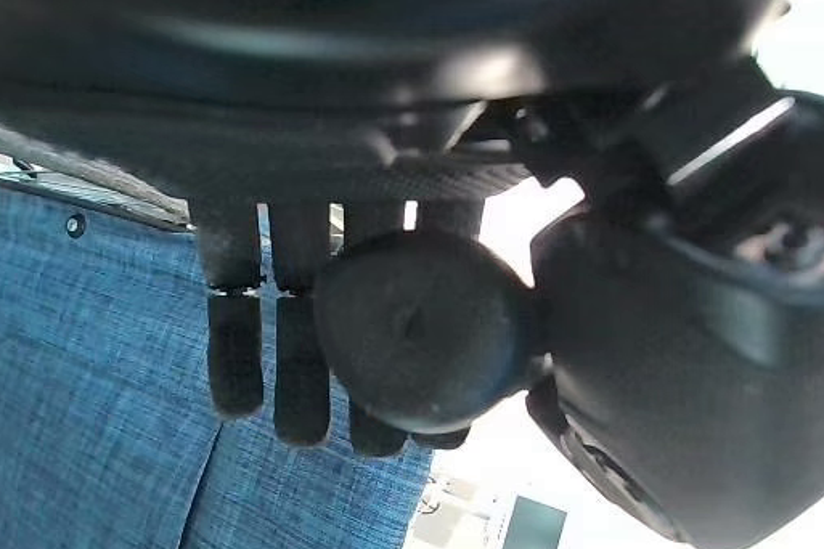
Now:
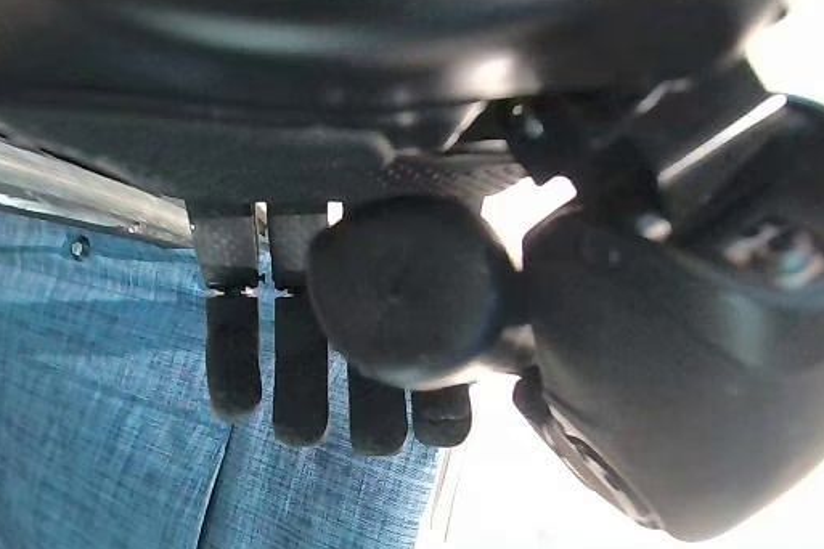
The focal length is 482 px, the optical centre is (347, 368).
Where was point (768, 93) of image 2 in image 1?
on the gripper
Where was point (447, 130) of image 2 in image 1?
on the gripper
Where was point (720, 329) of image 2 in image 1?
on the gripper
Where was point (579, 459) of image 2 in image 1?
on the gripper
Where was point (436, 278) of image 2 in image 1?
moved
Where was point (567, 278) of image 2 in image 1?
on the gripper
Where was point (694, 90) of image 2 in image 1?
on the gripper
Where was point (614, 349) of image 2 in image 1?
on the gripper
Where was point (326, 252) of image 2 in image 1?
on the gripper
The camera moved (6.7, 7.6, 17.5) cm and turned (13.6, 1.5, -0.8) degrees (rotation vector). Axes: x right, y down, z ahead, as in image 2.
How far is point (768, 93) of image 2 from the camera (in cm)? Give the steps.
Same point in image 1: it moves with the camera, so can't triangulate
Estimated depth: about 5.2 cm
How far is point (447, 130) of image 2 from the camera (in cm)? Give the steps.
Same point in image 1: it moves with the camera, so can't triangulate
Estimated depth: about 6.1 cm
